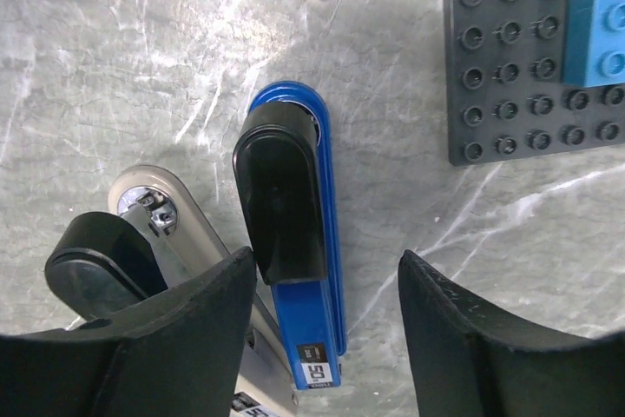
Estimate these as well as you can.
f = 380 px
Q: The gripper tips — how far from the light blue brick near (622, 41) (meters)?
A: 0.138 m
